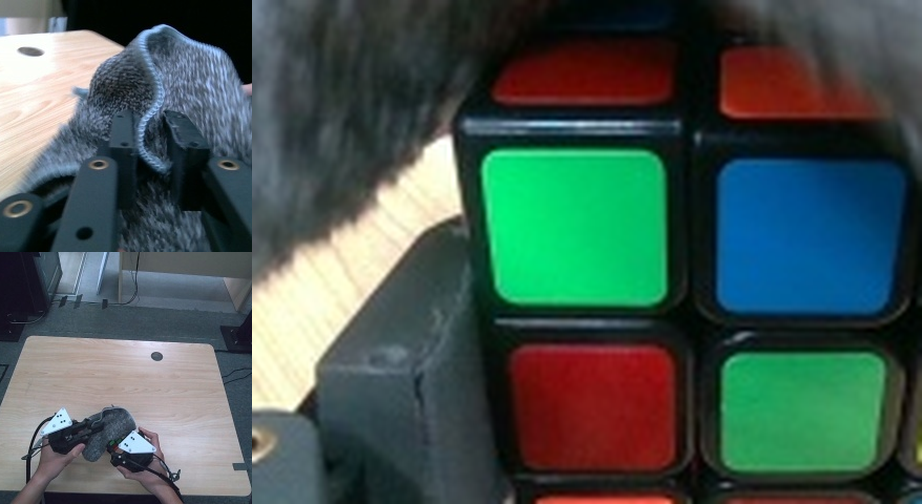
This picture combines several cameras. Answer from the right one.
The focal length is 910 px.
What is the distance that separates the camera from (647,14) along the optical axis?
0.079 m

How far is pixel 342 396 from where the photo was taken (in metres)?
0.071

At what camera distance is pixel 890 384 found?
8.1 centimetres

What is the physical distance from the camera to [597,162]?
7.4 cm

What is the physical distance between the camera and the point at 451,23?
0.076m

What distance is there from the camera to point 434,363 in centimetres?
7.2

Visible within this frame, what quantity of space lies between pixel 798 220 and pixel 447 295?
1.20 inches

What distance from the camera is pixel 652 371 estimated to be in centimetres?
8.4

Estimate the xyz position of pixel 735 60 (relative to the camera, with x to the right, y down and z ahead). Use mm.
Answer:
(12, -16, 75)

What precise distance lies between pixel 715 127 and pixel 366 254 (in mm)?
157

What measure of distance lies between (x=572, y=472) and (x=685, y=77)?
0.041 metres

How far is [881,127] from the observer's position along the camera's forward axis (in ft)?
0.229

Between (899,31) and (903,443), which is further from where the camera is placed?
(903,443)

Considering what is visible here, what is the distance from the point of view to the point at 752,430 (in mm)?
86

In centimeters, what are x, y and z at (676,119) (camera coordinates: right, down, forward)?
(0.7, -1.1, 7.2)

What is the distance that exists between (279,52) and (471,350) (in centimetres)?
3.2

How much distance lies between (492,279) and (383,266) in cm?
13.7

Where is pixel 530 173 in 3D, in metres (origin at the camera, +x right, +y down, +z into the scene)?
(-0.004, -0.006, 0.076)
